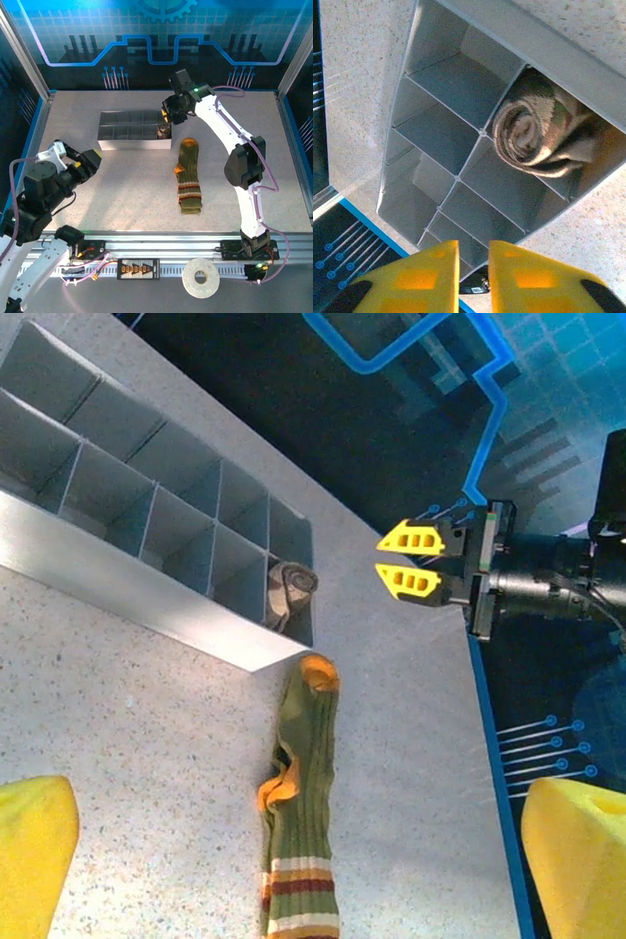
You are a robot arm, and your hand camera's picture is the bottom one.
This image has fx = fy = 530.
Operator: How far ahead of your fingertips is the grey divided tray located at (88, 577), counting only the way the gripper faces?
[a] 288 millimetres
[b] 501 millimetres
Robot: a
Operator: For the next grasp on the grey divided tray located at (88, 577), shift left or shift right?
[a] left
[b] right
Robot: a
